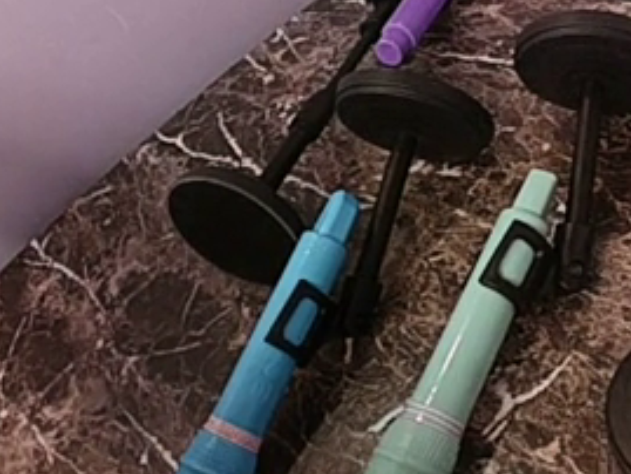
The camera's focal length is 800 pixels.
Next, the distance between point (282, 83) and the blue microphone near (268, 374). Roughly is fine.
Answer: The distance is about 35cm.
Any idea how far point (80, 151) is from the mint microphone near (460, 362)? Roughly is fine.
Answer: They're about 51cm apart.
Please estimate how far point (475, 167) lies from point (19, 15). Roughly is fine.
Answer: It comes to 44cm.
